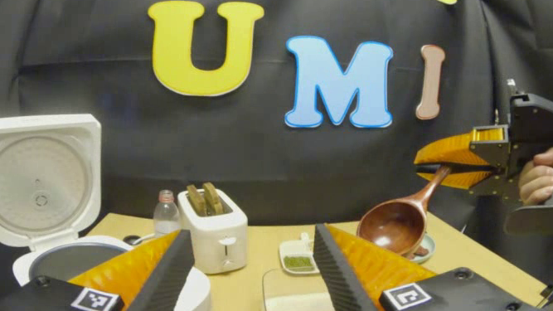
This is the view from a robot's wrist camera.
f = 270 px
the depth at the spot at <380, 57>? 80.6cm
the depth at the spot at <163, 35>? 66.2cm
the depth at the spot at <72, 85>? 63.8cm
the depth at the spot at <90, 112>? 68.1cm
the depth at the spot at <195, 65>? 72.7cm
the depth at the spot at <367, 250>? 11.9cm
